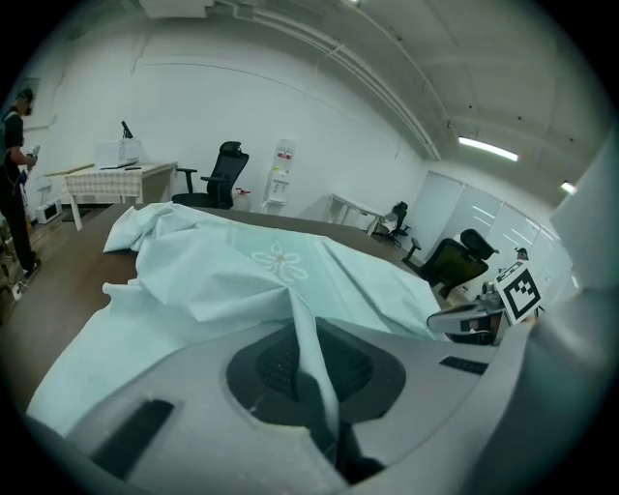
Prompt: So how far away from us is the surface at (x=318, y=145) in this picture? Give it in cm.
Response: 213.9 cm

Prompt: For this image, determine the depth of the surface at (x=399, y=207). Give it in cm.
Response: 367.6 cm

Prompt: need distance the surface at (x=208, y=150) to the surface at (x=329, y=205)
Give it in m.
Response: 2.251 m

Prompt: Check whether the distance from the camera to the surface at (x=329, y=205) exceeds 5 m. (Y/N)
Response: N

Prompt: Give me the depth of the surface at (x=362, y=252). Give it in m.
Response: 0.560 m

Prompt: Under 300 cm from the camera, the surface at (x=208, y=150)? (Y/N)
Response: Y

